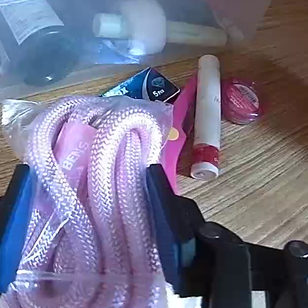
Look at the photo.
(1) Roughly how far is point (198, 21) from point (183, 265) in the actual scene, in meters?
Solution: Somewhere around 0.156 m.
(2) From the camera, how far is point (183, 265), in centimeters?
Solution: The depth is 7.9 cm.
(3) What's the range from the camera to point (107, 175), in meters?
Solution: Point (107, 175) sits about 0.115 m away.
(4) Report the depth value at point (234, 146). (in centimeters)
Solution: The depth is 18.7 cm.
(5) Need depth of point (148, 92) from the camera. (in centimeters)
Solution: It's 18.5 cm away.
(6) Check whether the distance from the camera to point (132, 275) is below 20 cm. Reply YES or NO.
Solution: YES
